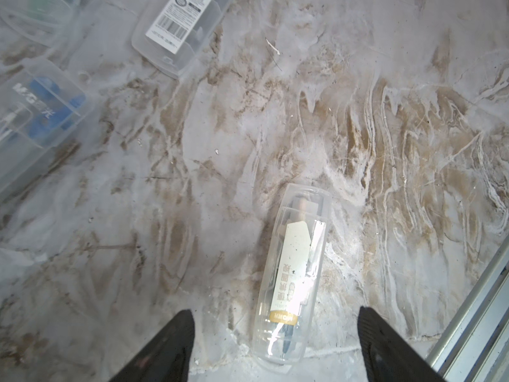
**Suppose the gripper slides to the right. Is it moving away from the green-tinted case seen at (36, 13)? Format: JSON**
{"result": true}

**With the sticker-backed case seen at (177, 29) as the reference, is the blue compass case seen at (25, 132) to its left or right in the image? Format: JSON**
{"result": "left"}

**Along the gripper's pointing axis, does a displacement of 7 cm bring the fingertips beyond the plane level with the green-tinted case seen at (36, 13)? Format: JSON**
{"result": false}

**Please state whether the sticker-backed case seen at (177, 29) is down or up from the blue compass case seen at (25, 132) in the image frame. Format: JSON**
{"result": "up"}

**On the screen, to get to the green-tinted case seen at (36, 13), which vertical direction does the blue compass case seen at (25, 132) need to take? Format: JSON**
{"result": "up"}

